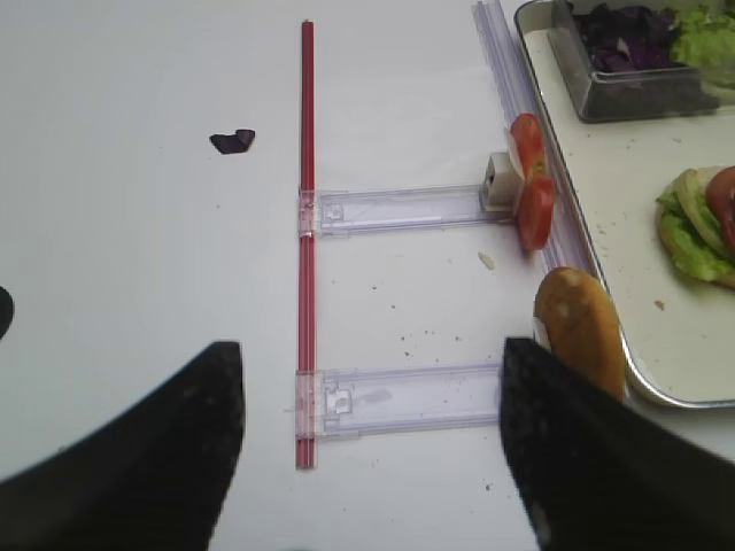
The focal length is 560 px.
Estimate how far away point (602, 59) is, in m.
0.463
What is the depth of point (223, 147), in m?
0.449
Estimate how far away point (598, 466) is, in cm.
7.5
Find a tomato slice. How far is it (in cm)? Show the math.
Position in the image: (534, 215)
Edge pixels: (530, 250), (540, 176)
Size in the image = √((540 − 530)² + (250 − 176)²) = 75 px
Actual size ≈ 4.7 cm
Depth = focal length × actual size / size in the image = 560 × 4.7 / 75 = 35.1 cm
